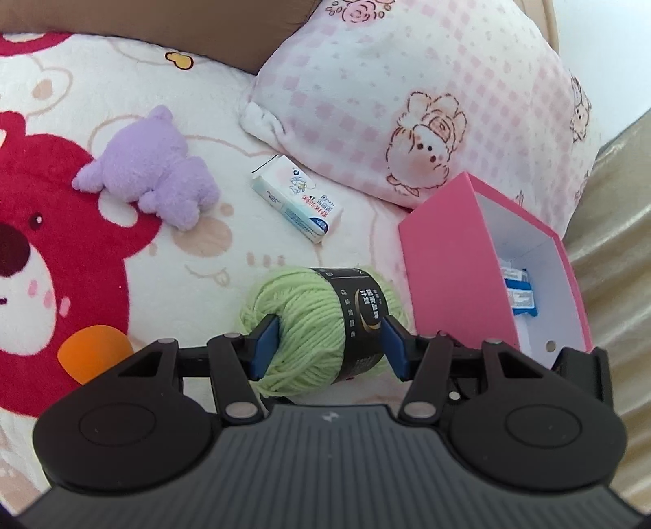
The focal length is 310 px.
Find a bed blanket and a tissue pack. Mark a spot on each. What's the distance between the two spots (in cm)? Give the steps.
Bed blanket: at (195, 102), depth ≈ 26.8 cm
Tissue pack: at (297, 200), depth ≈ 26.0 cm
Difference across the image ≈ 15.7 cm
Depth difference = 26.8 − 26.0 = 0.8 cm
Distance = √(difference across the image² + depth difference²) = √(15.7² + 0.8²) = 15.7 cm
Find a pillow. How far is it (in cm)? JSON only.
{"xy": [407, 94], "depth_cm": 29.6}
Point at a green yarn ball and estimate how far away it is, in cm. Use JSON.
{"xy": [322, 326], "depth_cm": 13.8}
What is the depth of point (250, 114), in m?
0.28
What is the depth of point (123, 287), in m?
0.17
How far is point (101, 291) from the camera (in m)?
0.16
